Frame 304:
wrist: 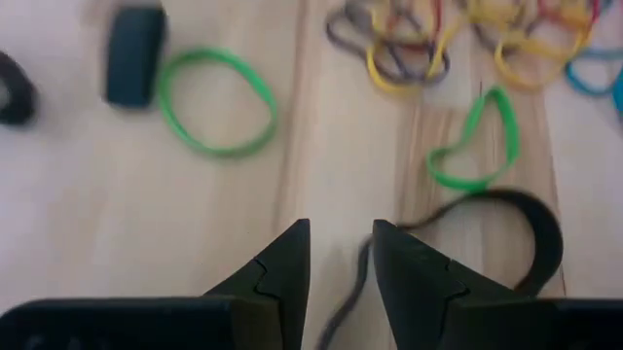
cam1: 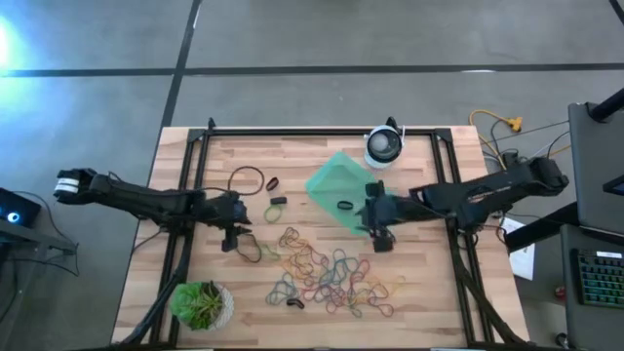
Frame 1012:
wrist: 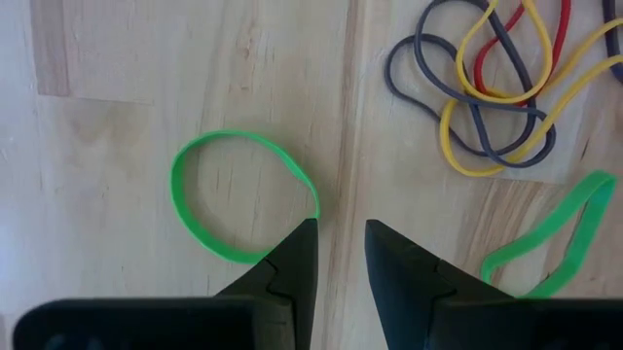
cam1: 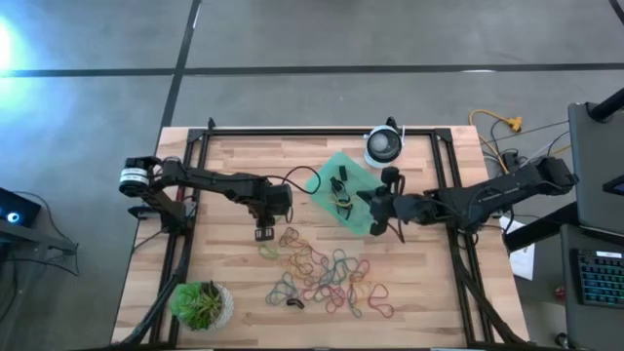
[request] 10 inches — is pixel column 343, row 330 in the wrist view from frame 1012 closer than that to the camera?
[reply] Yep.
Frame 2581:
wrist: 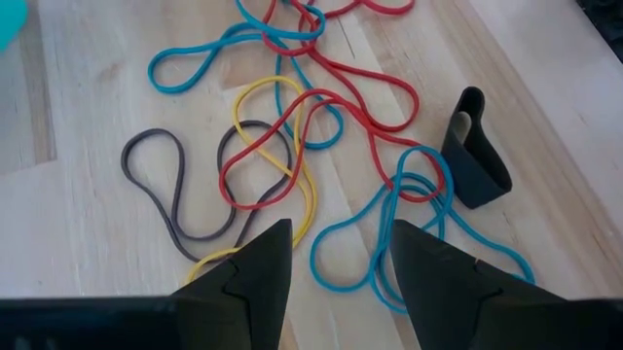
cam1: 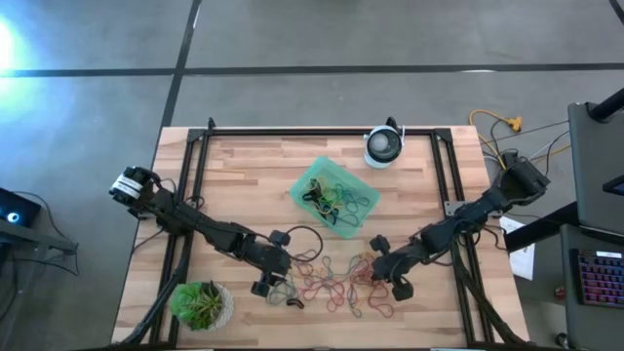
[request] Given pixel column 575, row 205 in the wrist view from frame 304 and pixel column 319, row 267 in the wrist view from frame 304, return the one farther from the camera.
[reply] It's pixel column 575, row 205 in the wrist view from frame 304.
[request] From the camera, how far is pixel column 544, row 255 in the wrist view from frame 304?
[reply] Estimated at 5.7 inches.
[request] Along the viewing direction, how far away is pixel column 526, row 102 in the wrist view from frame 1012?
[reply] Its depth is about 4.9 inches.
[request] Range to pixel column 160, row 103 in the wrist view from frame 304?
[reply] Somewhere near 5.7 inches.
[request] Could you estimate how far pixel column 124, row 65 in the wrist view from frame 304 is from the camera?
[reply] Roughly 5.5 inches.
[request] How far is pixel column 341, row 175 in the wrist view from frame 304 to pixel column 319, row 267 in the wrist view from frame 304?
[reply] roughly 1.7 inches
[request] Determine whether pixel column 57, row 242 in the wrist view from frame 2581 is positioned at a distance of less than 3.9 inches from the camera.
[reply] Nope.
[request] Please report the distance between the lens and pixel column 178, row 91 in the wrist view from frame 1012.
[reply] 4.8 inches.
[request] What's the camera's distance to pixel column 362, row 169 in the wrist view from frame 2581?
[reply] Depth: 6.3 inches.
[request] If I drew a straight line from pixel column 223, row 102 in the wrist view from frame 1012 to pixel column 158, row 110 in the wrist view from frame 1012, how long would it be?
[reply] Around 1.0 inches.
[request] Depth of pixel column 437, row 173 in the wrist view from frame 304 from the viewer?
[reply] 5.9 inches.
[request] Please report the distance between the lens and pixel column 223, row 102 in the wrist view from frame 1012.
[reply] 4.8 inches from the camera.
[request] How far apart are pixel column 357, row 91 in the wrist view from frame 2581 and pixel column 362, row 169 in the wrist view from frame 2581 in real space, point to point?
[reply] Just about 1.8 inches.
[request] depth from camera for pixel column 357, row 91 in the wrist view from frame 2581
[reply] Roughly 6.8 inches.
